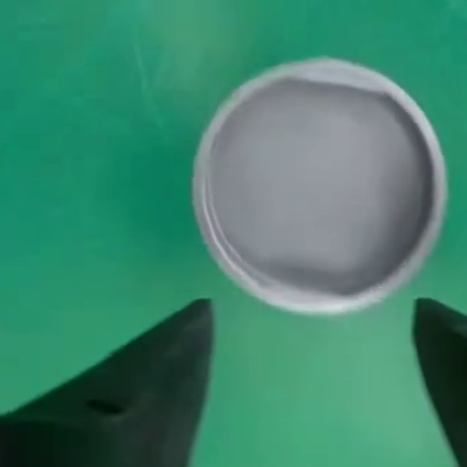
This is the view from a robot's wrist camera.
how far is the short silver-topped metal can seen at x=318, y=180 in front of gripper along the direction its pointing 2.5cm.
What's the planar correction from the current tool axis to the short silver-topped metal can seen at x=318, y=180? 0.1cm to the left / 2.9cm up.
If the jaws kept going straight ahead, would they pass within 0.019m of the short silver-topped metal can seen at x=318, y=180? No.
